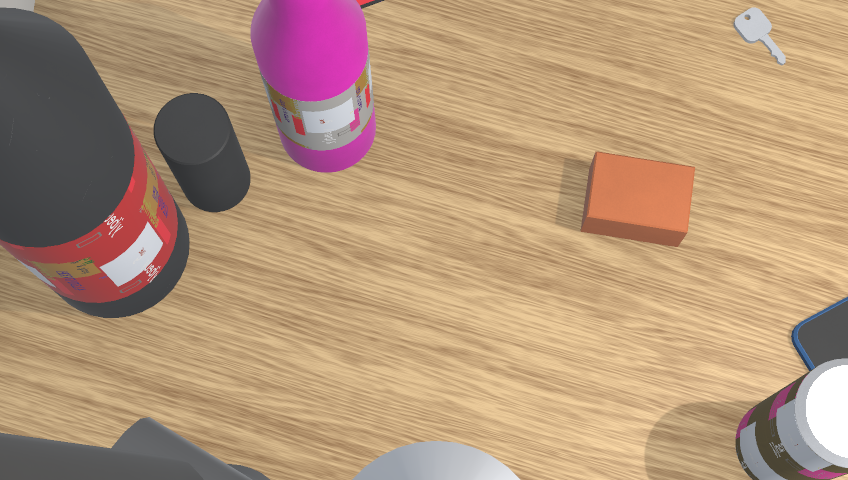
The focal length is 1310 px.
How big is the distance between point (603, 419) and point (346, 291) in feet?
0.553

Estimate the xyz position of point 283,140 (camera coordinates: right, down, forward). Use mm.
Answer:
(-84, -59, 781)

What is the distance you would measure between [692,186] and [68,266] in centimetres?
35.4

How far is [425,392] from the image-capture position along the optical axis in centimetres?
76.1

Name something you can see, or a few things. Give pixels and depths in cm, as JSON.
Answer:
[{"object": "key", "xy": [758, 31], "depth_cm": 82.0}, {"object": "cylinder", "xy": [202, 151], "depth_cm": 70.9}]

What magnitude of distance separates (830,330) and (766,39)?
189 millimetres

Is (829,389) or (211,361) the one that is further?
(211,361)

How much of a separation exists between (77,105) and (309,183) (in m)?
0.257

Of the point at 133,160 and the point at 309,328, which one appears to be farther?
the point at 309,328

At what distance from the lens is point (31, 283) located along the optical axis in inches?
30.69

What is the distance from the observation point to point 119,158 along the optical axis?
0.609 m

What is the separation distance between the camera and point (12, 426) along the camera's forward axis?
0.756 metres

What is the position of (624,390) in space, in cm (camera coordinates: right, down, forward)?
(11.7, 8.8, 76.1)

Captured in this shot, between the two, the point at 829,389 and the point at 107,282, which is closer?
the point at 829,389

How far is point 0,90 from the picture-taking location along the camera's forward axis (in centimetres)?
51.8

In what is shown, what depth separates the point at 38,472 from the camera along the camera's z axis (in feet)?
1.113

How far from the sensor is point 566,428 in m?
0.755

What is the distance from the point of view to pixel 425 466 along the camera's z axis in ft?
1.627
